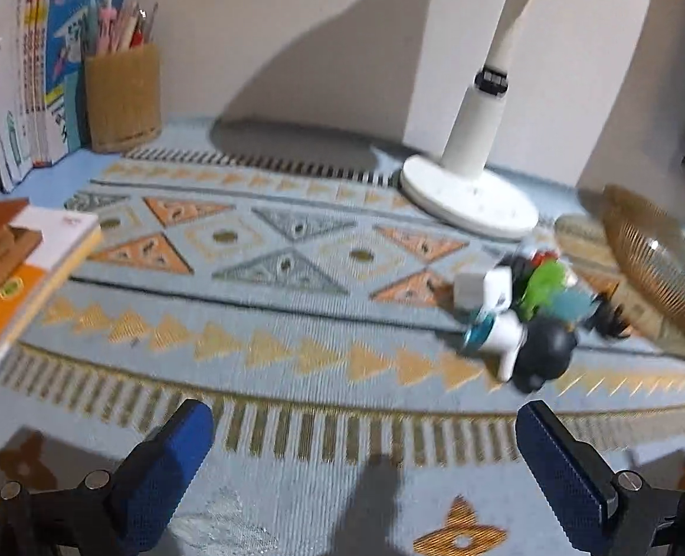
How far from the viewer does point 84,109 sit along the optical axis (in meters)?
0.318

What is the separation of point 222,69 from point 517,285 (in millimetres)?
403

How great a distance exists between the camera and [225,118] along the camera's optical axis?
0.418 metres

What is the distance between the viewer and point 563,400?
18.4cm

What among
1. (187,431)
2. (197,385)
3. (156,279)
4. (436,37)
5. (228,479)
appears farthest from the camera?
(436,37)

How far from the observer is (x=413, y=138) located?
43.2cm

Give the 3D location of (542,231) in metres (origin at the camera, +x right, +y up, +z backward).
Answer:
(0.223, 0.055, -0.360)

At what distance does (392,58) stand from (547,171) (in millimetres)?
264

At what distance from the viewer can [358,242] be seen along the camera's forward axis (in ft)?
0.889

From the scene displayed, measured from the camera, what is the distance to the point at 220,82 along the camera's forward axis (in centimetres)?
38.8

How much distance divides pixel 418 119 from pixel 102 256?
376 millimetres

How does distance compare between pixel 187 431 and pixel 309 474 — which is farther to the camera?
pixel 309 474

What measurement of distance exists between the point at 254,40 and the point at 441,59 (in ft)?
0.726

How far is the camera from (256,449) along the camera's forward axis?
0.139m

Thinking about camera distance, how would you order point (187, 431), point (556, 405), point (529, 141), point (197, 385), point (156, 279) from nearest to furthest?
point (187, 431)
point (197, 385)
point (556, 405)
point (156, 279)
point (529, 141)

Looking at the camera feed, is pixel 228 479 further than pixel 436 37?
No

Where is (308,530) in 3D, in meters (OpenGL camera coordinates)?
(-0.015, -0.098, -0.116)

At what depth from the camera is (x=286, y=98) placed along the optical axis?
404 mm

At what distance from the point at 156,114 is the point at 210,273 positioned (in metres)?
0.277

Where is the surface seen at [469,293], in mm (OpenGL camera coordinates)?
(79, -9, -215)

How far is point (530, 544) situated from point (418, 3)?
1.580ft

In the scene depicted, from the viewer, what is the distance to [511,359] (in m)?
0.186
